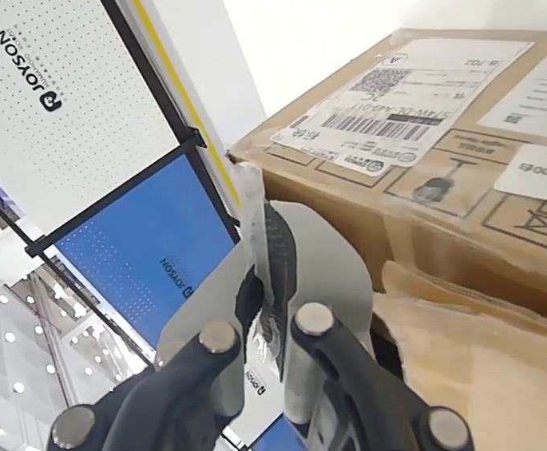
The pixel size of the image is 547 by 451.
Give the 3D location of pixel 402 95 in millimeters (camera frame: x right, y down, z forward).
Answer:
(66, -65, 197)

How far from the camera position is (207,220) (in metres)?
2.603

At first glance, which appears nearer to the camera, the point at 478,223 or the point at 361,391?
the point at 361,391

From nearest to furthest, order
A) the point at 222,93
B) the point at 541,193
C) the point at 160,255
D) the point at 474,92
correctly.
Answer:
the point at 541,193, the point at 474,92, the point at 222,93, the point at 160,255

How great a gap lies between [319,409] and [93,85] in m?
2.200

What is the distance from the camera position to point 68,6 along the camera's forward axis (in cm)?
176.0

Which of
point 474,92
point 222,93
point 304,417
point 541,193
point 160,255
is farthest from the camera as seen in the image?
point 160,255

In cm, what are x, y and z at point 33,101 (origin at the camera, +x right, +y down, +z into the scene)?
(-115.9, -57.3, 179.5)

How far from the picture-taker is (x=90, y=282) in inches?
88.02

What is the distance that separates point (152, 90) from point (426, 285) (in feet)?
7.405

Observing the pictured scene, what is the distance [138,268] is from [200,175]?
0.688 meters

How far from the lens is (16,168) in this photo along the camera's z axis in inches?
72.41

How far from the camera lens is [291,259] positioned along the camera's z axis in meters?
0.113

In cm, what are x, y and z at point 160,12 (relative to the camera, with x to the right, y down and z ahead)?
(-54.6, -98.2, 175.6)

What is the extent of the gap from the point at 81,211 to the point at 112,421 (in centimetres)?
226.4

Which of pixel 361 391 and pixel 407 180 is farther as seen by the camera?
pixel 407 180

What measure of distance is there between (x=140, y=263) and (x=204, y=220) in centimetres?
47.9

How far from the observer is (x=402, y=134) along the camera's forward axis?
0.173m

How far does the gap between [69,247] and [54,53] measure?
1000 mm

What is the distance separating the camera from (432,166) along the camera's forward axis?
0.152m

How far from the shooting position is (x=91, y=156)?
2031 millimetres

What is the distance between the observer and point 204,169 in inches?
96.69

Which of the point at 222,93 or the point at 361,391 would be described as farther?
the point at 222,93
